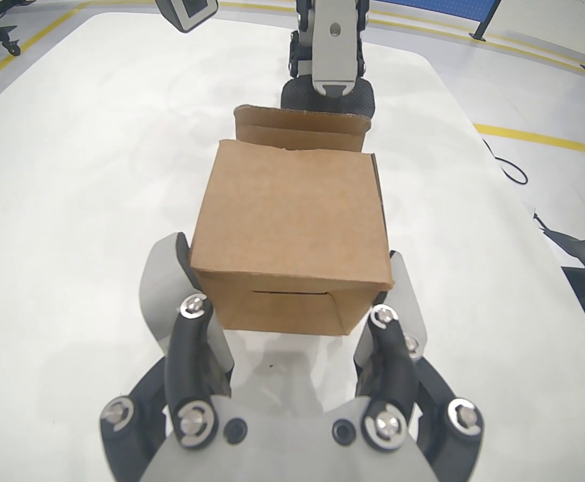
Please identify which of point (186, 360) and the thin tuck slit at (286, 293) is nearest the camera.
point (186, 360)

How far back from the lens is the white counter at (73, 179)?
around 20.8 cm

Of the two, the brown carton at (292, 218) and point (476, 238), which is closest to the camera?
the brown carton at (292, 218)

Say the depth of point (317, 337).
around 16.1 cm

Estimate the real-world distance between the brown carton at (292, 218) and point (317, 337).
around 9.3 cm

What depth would a depth sensor at the camera report for point (406, 450)?
around 5.2 cm

